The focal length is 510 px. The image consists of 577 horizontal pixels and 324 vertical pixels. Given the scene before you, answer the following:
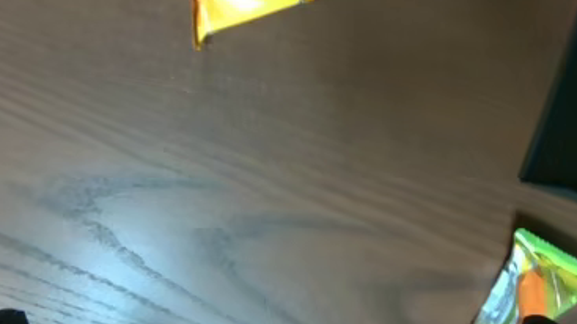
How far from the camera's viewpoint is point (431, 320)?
0.323 meters

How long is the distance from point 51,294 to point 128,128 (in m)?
0.115

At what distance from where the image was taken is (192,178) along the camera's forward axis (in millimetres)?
314

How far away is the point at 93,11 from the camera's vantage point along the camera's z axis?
1.010 feet

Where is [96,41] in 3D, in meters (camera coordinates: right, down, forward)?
(-0.118, -0.074, 0.309)

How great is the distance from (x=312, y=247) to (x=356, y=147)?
2.67 inches

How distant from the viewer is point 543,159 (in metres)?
0.306

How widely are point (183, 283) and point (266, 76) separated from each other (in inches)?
5.45

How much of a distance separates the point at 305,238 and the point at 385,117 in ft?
0.294

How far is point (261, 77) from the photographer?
1.028ft

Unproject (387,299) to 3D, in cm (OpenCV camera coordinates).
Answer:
(6.1, 8.6, 32.2)

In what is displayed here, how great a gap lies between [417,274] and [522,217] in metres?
0.074

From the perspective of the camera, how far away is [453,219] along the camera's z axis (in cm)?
32.1

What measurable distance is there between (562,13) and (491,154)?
0.097m

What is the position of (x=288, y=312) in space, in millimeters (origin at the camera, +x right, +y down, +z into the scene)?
(0, 94, 319)

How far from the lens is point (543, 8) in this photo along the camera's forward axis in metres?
0.319

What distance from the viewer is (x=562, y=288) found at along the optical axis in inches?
11.78

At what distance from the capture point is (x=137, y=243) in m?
0.314
